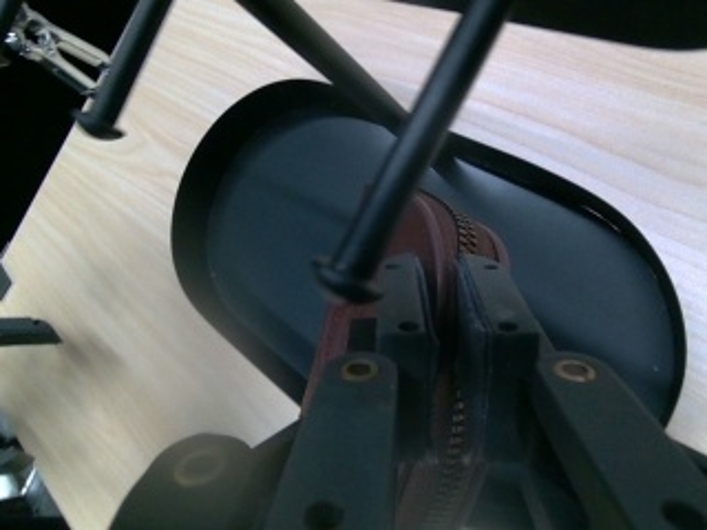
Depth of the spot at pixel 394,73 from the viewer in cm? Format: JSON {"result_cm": 28.6}
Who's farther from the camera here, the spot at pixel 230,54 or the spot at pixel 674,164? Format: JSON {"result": "spot at pixel 230,54"}
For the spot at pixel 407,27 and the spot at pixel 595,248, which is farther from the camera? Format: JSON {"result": "spot at pixel 407,27"}
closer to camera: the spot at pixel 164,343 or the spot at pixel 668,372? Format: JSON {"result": "spot at pixel 668,372"}
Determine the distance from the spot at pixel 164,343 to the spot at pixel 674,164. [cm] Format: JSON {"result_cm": 31.7}
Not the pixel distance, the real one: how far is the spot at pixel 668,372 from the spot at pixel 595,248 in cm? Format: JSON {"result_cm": 5.9}
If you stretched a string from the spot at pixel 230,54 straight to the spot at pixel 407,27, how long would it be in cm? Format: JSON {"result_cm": 14.7}
